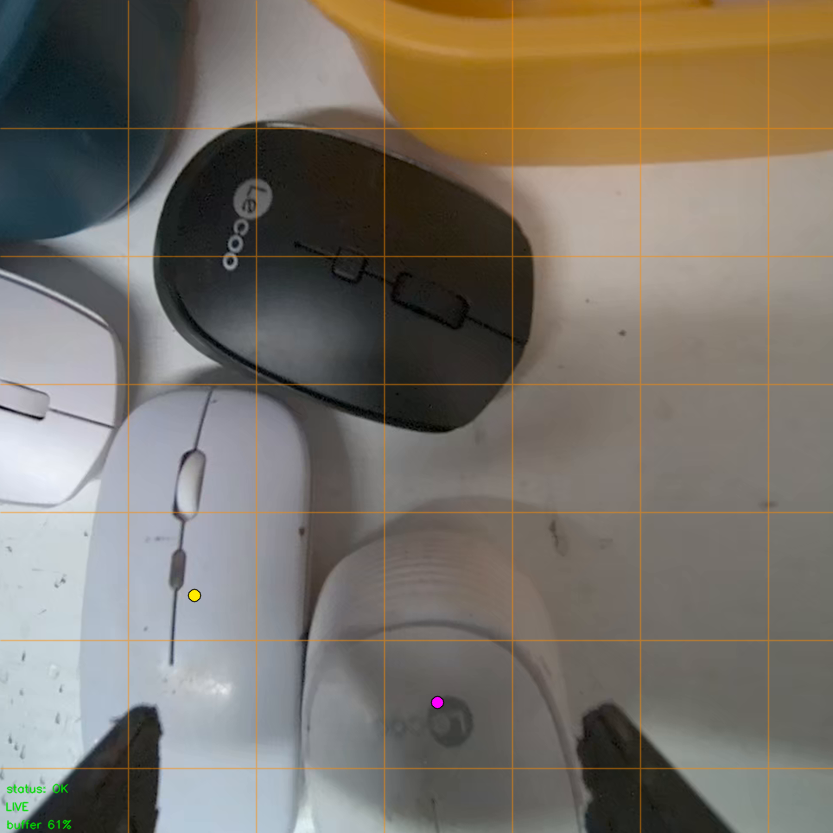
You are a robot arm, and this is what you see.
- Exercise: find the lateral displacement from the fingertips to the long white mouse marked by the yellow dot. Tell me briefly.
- Around 1.7 inches left.
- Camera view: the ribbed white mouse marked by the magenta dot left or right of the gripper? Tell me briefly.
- Should be right.
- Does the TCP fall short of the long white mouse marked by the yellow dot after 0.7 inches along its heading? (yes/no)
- yes
